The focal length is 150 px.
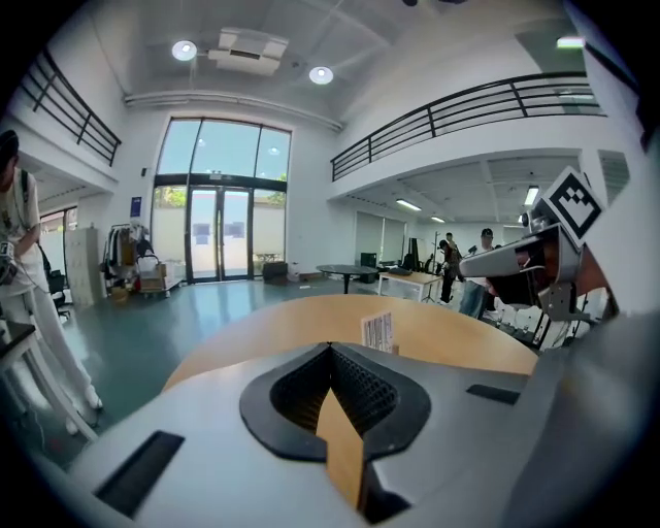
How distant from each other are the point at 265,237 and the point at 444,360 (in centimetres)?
412.4

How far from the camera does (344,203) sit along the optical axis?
4550 mm

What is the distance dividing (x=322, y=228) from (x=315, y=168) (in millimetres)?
1702

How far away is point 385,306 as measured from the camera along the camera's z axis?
64.4cm

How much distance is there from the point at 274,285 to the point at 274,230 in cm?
146.6

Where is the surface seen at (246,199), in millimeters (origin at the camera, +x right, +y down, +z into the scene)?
(-1969, -1718, 3390)

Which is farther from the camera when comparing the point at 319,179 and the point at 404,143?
the point at 319,179

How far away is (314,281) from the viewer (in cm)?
407.8

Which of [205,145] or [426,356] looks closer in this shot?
[426,356]

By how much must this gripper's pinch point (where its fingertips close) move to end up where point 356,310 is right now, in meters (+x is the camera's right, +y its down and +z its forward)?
(0.106, 0.111, 0.494)

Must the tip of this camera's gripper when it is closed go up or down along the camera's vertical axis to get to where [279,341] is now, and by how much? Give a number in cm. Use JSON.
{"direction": "down", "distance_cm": 14.9}

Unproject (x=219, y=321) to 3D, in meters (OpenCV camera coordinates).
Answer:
(-1.469, 0.701, 1.818)

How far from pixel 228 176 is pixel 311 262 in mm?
3074

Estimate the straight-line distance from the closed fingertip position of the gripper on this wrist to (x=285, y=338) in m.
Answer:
0.366

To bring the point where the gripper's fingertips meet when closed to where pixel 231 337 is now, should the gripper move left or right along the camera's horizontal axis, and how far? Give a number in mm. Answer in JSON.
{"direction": "left", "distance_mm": 287}

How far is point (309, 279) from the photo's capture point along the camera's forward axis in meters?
4.179

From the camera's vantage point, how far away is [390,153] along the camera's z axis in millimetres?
2484

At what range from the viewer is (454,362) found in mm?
295

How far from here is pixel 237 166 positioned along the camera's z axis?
10.101 ft

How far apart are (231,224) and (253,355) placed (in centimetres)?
387.1

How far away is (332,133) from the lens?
3829 millimetres

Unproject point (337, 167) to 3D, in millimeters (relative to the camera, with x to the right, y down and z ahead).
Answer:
(279, -2816, 3850)

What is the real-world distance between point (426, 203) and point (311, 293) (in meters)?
4.173

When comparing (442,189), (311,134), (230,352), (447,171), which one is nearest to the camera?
(230,352)

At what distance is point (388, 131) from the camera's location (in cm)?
239.3

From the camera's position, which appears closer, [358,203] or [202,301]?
[202,301]

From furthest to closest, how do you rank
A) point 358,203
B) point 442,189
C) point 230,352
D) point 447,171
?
point 358,203 > point 442,189 > point 447,171 > point 230,352
